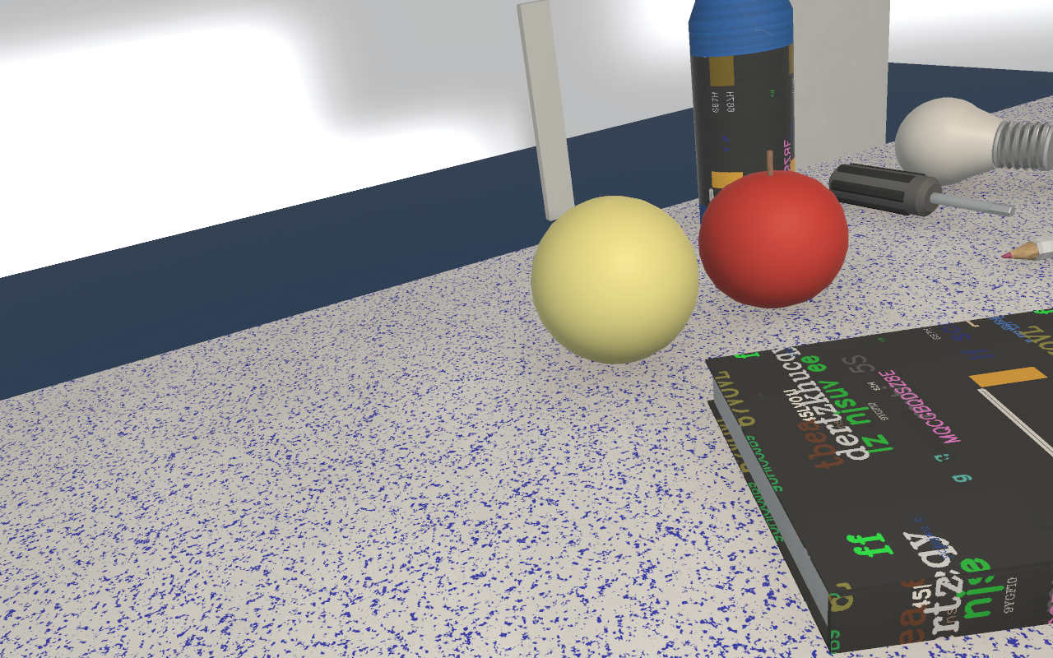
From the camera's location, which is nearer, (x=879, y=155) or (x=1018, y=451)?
(x=1018, y=451)

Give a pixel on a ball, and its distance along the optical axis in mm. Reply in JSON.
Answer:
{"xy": [614, 280], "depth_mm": 299}

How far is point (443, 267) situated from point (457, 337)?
9.572 ft

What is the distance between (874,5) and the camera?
1.69m

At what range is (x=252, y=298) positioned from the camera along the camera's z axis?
326.7cm

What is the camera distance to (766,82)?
41.8 cm

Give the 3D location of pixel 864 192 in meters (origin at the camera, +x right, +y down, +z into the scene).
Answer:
(0.185, -0.074, 0.454)

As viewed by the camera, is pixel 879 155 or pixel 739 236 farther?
pixel 879 155

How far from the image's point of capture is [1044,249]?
1.198 ft

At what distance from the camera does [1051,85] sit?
15.035 ft

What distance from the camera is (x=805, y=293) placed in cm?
34.4

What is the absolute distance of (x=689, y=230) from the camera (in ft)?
1.56

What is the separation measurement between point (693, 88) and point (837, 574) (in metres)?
0.31

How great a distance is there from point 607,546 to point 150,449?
0.644 ft

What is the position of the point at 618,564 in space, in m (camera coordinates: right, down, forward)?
(0.025, 0.065, 0.230)

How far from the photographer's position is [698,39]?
1.387 ft

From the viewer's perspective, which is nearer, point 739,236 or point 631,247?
point 631,247

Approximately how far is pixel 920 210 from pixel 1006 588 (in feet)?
0.95
